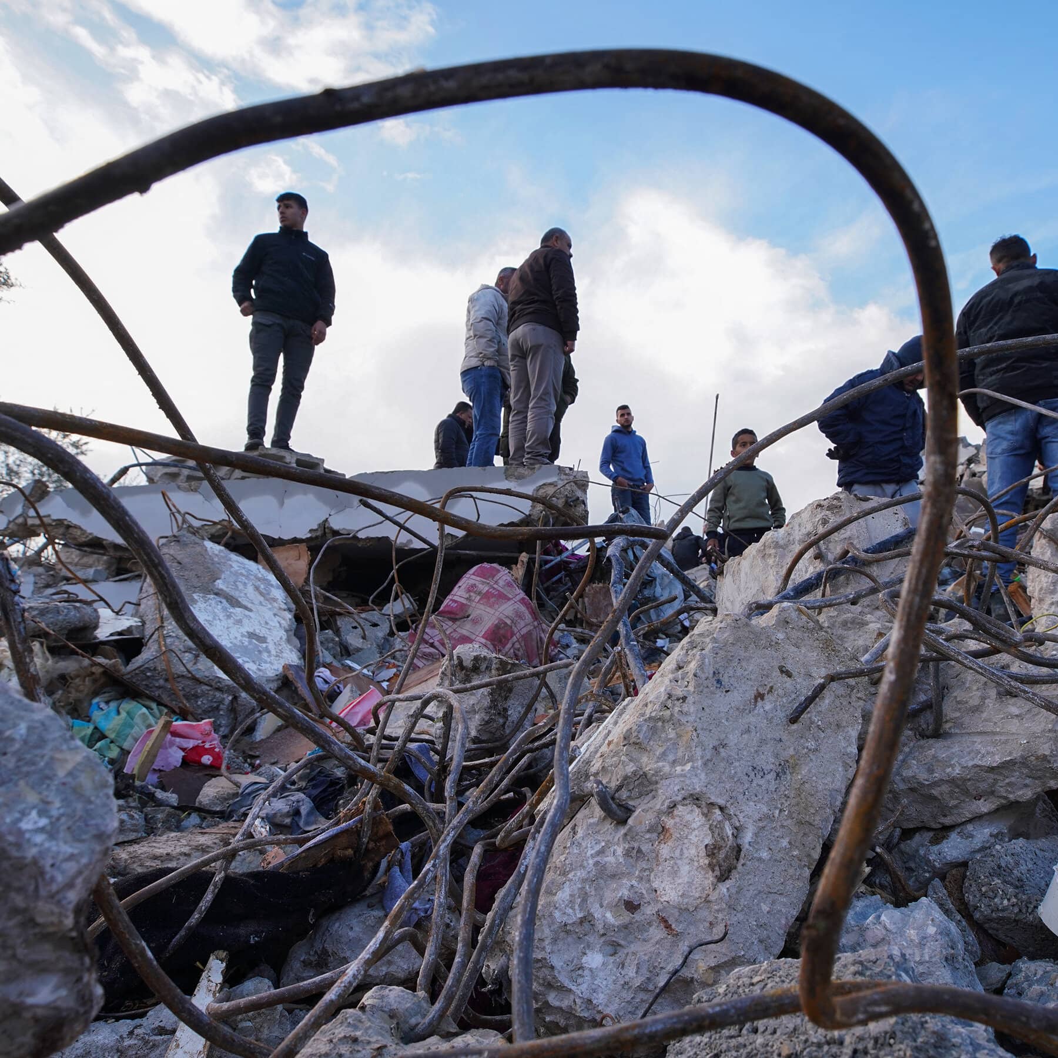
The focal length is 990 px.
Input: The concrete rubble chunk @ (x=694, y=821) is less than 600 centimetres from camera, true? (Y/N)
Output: Y
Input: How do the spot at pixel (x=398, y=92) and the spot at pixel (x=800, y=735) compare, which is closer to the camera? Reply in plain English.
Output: Between the spot at pixel (x=398, y=92) and the spot at pixel (x=800, y=735), the lens is nearest to the spot at pixel (x=398, y=92).
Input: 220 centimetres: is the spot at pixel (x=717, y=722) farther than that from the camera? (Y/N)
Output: Y
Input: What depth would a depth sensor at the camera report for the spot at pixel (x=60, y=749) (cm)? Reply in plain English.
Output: The camera is separated from the spot at pixel (x=60, y=749) by 219 centimetres.
